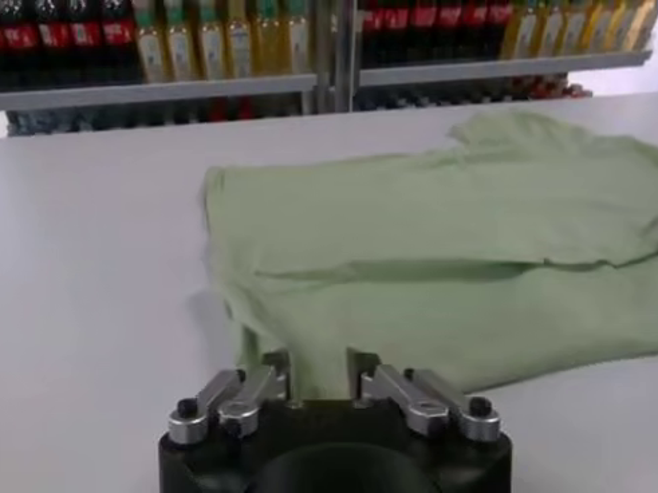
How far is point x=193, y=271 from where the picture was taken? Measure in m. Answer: The camera is 0.353 m from point x=193, y=271.
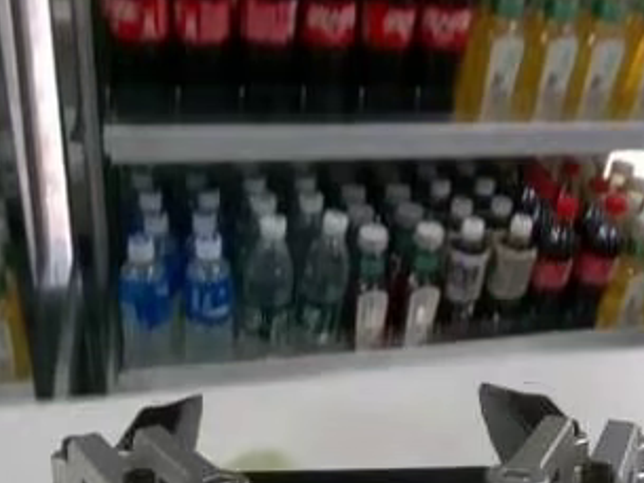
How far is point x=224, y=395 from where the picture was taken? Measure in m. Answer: The camera is 0.313 m from point x=224, y=395.
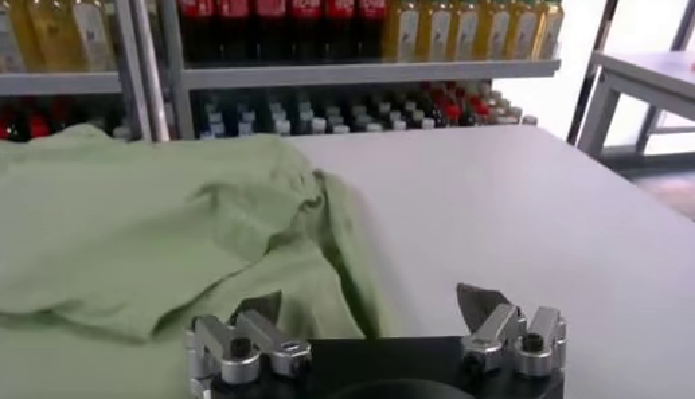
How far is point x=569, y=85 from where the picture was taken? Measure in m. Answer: The camera is 1.782 m from point x=569, y=85.
